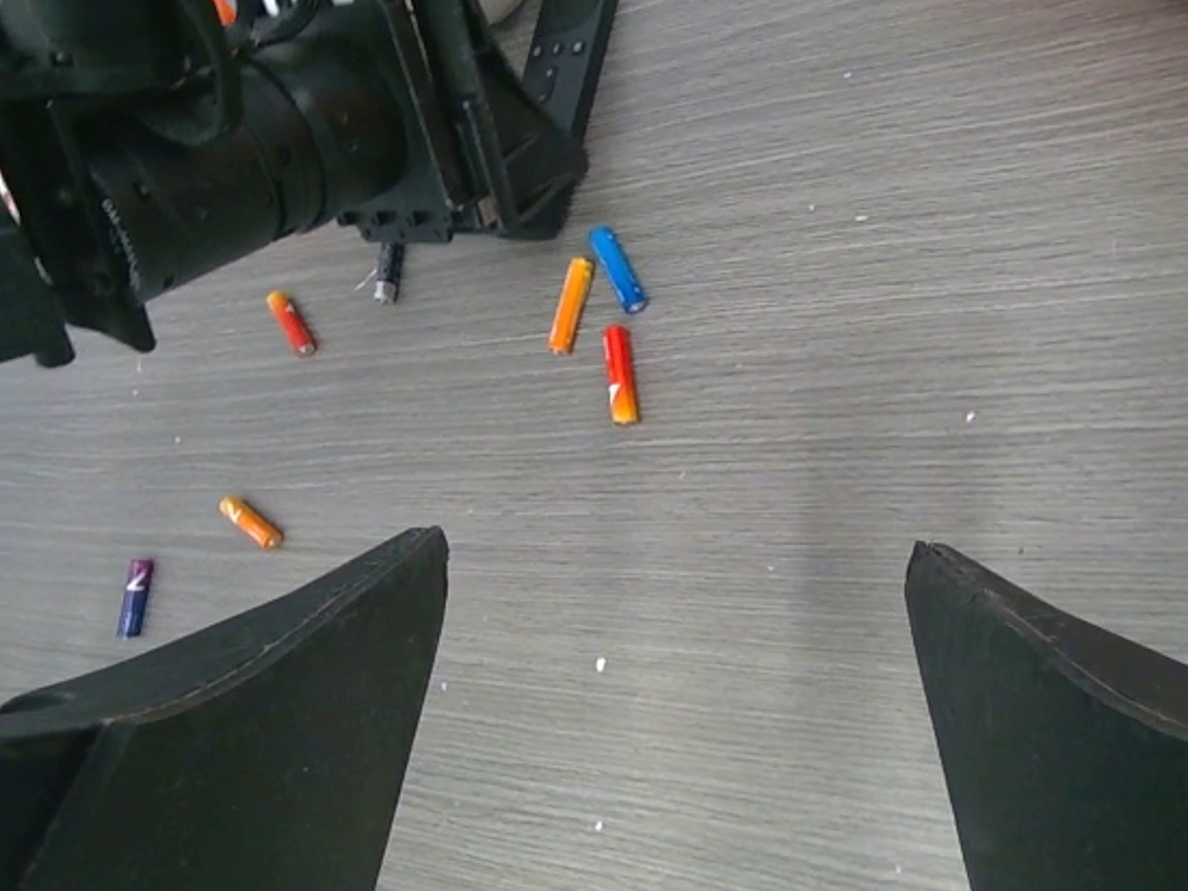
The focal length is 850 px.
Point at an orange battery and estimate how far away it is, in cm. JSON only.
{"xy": [583, 271], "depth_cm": 37.3}
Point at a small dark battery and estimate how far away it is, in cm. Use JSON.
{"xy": [139, 572], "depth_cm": 46.4}
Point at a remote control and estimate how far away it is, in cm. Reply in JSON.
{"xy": [568, 48], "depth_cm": 39.3}
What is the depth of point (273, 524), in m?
0.436
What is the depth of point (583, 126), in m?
0.392
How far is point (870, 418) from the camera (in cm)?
31.5
